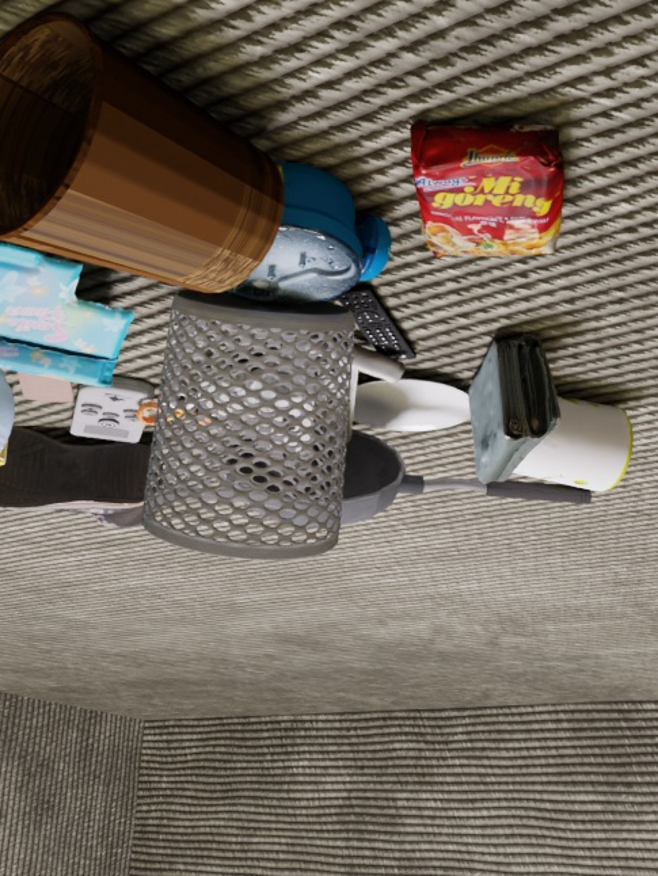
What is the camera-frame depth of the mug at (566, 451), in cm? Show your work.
Opposite edges: (525, 456), (623, 476)
Actual span across the view ≈ 9.5 cm
Span in pixels = sqrt((623 - 525)^2 + (476 - 456)^2) = 100 px
Focal length ≈ 1240 px
Distance = focal length * actual span / span in pixels = 1240 * 9.5 / 100 = 117.8 cm
